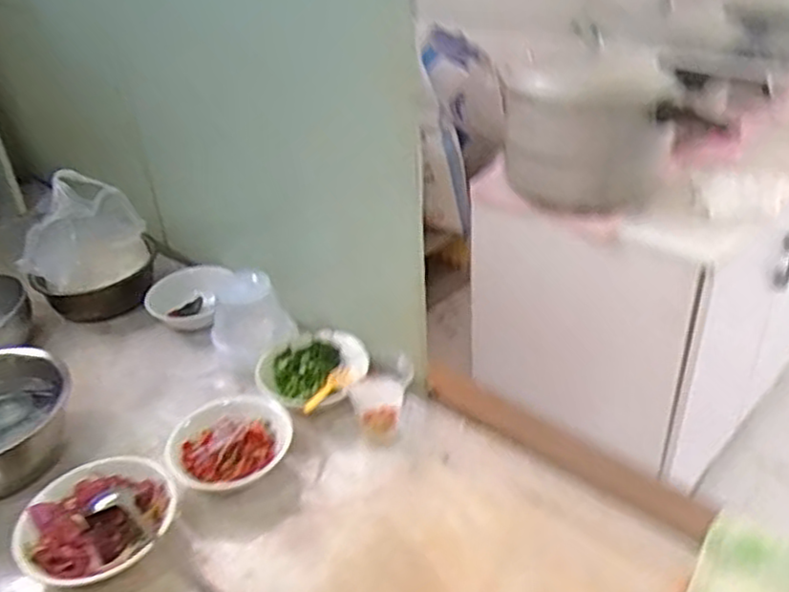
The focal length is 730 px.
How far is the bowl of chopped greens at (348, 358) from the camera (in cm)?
95.5
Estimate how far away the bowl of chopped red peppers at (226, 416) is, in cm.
88.0
